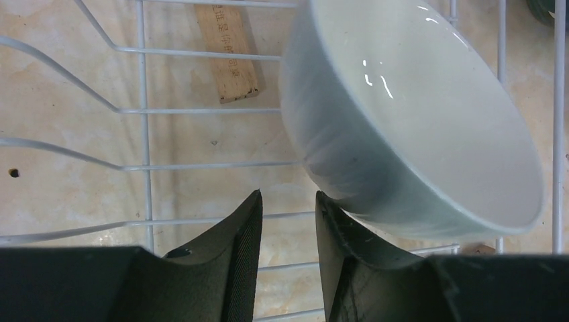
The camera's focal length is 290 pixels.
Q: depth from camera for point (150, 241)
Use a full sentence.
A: The depth of point (150, 241) is 0.177 metres.
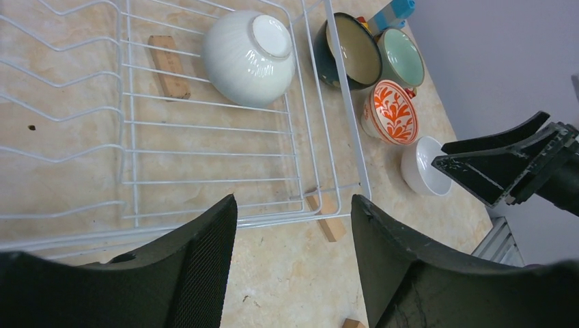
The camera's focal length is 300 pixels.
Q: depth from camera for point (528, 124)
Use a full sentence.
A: The depth of point (528, 124) is 0.359 metres.
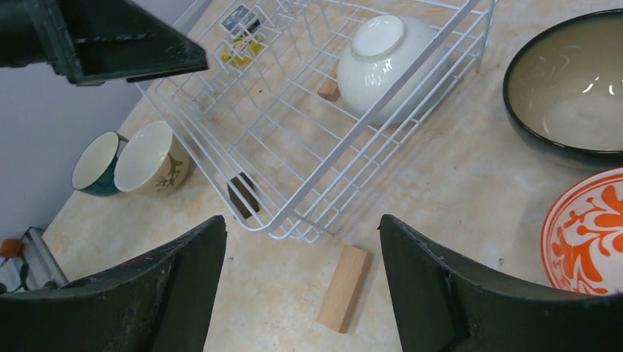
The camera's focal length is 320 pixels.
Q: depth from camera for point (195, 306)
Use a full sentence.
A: The depth of point (195, 306) is 0.106 metres.
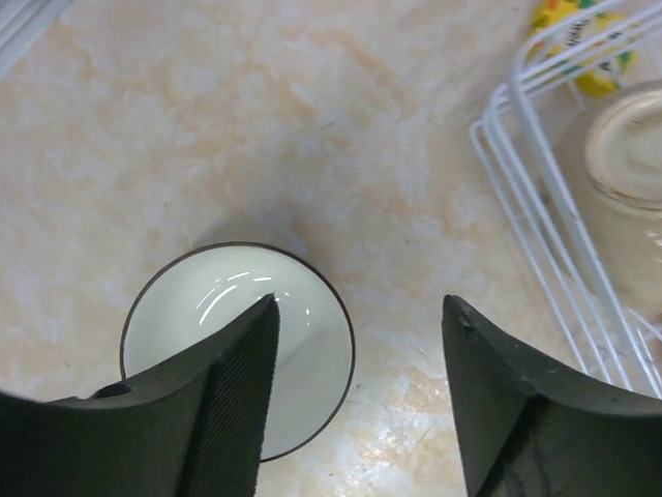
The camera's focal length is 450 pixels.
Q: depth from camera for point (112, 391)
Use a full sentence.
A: The depth of point (112, 391) is 0.077 metres.
